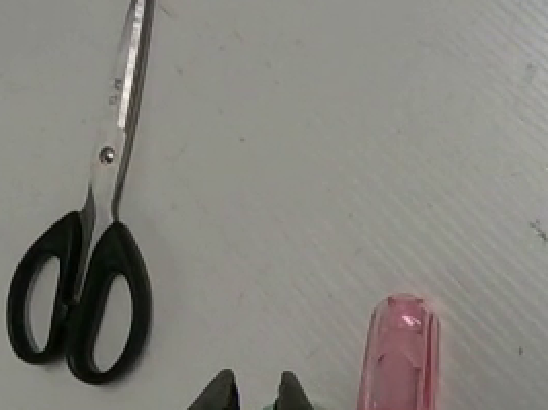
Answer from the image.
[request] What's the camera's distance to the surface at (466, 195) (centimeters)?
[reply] Depth: 25.4 centimeters.
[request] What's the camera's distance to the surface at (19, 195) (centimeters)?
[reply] Depth: 33.6 centimeters.
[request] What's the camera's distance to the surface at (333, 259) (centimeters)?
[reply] Depth: 27.2 centimeters.
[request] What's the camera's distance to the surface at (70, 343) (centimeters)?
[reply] Depth: 30.6 centimeters.
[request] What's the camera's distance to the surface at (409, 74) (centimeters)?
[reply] Depth: 26.7 centimeters.
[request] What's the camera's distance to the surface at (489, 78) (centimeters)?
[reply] Depth: 25.6 centimeters.
